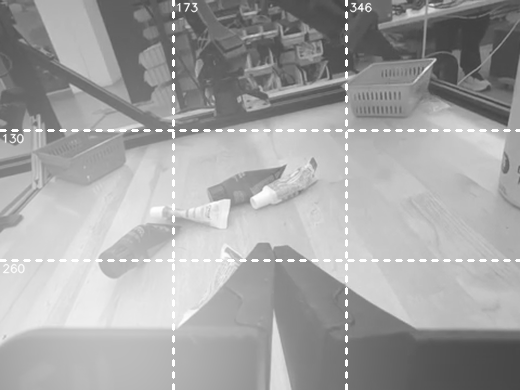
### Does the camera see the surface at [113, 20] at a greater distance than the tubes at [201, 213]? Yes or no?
Yes

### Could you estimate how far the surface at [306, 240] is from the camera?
13.7 in

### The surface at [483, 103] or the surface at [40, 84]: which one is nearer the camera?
The surface at [483, 103]

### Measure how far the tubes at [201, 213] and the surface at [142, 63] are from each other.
99.1 in

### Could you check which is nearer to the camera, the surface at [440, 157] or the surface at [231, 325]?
The surface at [231, 325]

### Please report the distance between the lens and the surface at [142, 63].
100.6 in

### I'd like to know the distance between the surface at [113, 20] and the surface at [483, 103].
133.6 in

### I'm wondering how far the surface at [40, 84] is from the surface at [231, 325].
29.2 in

